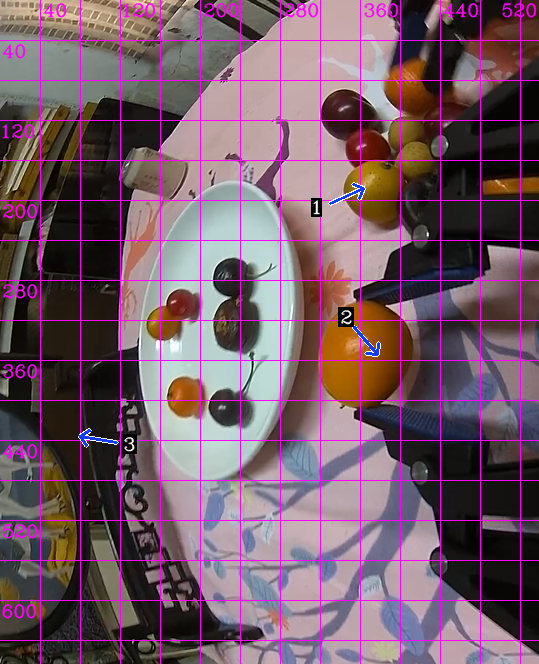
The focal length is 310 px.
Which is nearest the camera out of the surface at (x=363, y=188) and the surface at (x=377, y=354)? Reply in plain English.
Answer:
That's the surface at (x=377, y=354).
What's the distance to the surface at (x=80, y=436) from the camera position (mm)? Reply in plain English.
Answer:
I'd say 878 mm.
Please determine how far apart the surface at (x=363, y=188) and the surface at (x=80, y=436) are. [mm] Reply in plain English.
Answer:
It comes to 1095 mm.
